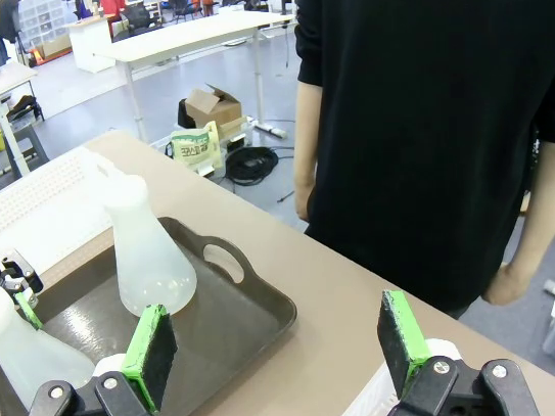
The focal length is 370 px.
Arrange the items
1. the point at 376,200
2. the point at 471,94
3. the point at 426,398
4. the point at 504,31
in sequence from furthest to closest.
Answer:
the point at 376,200 → the point at 471,94 → the point at 504,31 → the point at 426,398

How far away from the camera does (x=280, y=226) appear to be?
0.570 m

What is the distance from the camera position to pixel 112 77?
4266 mm

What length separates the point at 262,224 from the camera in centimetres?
57.8

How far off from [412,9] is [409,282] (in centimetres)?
37.9

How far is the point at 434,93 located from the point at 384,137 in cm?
8.7

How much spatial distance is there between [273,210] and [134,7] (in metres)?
4.752

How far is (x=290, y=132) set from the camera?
2722 millimetres

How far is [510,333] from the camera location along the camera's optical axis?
120.9 cm

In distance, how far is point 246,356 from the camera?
396 millimetres

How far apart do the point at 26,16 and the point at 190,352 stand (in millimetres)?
7081

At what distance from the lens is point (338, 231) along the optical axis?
0.570 metres

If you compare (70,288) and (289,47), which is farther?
(289,47)

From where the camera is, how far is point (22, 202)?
1.981 ft

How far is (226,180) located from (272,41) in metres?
3.626

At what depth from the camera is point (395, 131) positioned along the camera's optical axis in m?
0.426

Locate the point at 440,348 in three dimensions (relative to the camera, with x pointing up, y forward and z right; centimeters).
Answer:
(-4.3, 10.2, 5.1)

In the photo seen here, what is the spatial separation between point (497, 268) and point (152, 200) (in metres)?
0.600

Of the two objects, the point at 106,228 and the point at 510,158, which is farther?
the point at 106,228

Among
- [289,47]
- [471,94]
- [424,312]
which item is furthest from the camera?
[289,47]

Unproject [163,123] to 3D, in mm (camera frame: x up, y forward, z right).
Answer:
(733, 3024, -977)

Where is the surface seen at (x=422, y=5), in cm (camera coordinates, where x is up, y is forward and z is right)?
(21.7, 33.5, 15.6)
